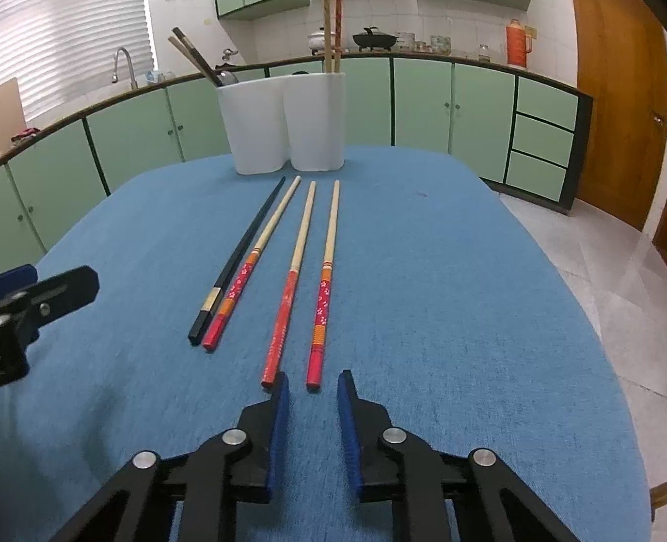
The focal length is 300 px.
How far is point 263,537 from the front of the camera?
71 mm

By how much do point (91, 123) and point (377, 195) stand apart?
4.876 feet

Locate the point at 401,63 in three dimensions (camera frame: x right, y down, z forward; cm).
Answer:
(42.0, -124.1, 142.0)

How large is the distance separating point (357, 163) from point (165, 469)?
37.5cm

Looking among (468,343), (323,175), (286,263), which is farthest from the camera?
(323,175)

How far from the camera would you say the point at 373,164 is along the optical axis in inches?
14.40

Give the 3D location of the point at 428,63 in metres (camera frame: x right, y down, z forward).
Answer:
(0.561, -1.204, 1.346)

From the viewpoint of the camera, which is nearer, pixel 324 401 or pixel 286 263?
pixel 324 401

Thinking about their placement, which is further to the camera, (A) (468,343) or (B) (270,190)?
(B) (270,190)

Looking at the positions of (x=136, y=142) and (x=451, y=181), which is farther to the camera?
(x=136, y=142)

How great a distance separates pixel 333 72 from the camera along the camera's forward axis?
0.28 m

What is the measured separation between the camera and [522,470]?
0.273 ft

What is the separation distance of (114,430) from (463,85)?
188.1 cm

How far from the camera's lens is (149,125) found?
1219 millimetres

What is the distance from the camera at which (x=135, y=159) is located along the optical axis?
4.009ft

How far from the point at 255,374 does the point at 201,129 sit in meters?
1.83

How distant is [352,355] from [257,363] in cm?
4.6

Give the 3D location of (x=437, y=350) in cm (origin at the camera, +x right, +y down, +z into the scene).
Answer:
(5.2, 3.8, 13.8)

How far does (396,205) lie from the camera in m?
0.27

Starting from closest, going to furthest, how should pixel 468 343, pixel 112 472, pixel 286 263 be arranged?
pixel 112 472, pixel 468 343, pixel 286 263

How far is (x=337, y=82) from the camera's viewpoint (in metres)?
0.28

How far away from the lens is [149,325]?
0.16m

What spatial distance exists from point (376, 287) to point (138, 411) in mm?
149
